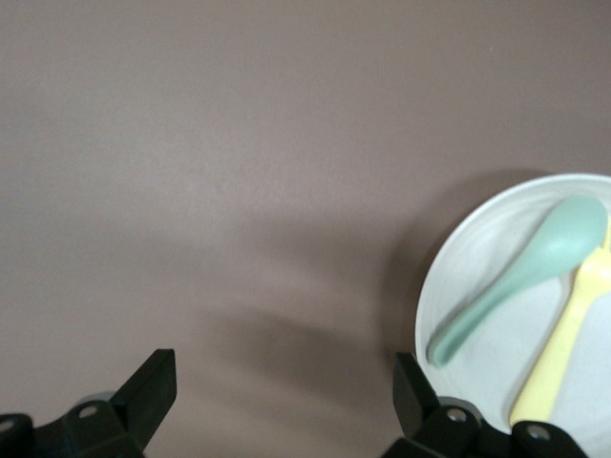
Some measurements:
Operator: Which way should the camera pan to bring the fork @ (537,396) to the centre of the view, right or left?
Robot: Right
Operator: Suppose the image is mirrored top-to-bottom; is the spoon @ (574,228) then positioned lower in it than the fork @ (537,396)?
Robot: Yes
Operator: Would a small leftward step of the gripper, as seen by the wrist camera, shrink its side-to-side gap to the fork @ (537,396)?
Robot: No
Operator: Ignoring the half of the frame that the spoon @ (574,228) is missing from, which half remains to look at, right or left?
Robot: Right
